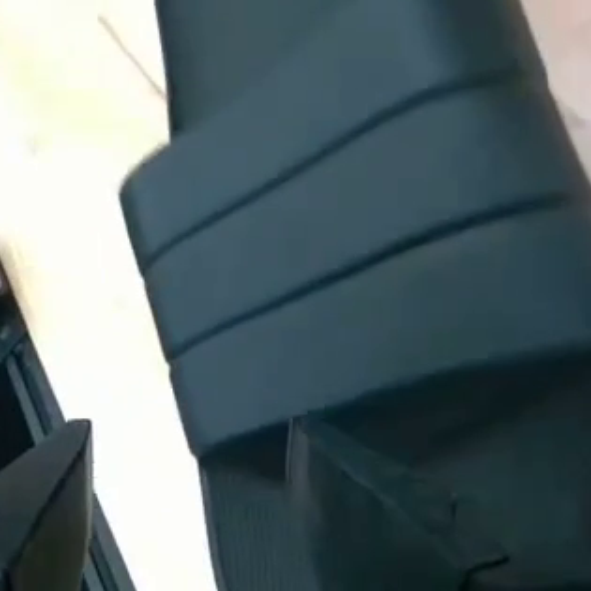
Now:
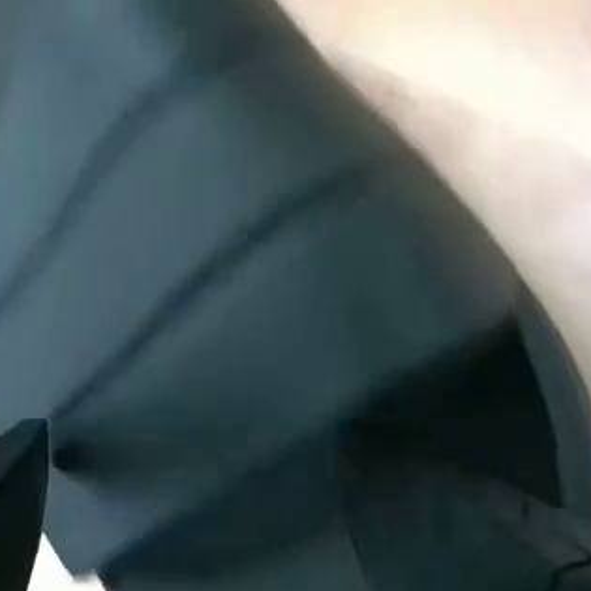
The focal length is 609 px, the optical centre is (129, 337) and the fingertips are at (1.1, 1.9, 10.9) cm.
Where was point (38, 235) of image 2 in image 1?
[265, 181]
